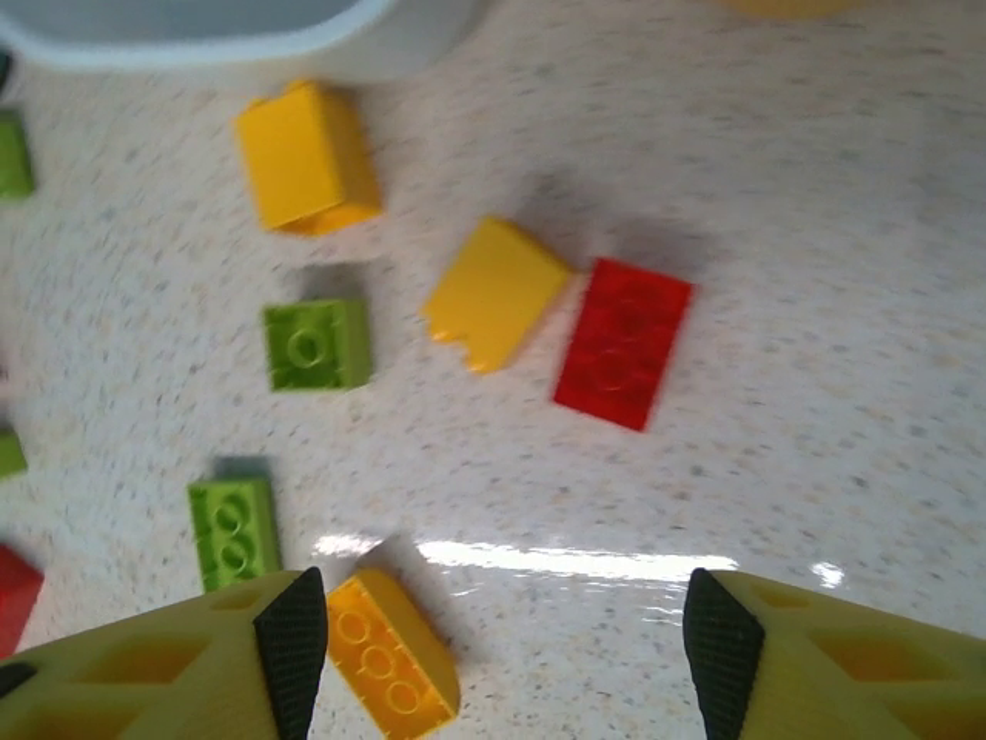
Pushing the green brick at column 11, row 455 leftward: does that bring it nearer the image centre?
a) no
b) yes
a)
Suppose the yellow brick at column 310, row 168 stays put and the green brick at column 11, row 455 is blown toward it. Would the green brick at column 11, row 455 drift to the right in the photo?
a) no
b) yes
b)
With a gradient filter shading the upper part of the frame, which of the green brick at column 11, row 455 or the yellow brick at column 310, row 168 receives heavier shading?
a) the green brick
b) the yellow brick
b)
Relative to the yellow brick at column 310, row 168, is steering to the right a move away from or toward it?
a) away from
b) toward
a)
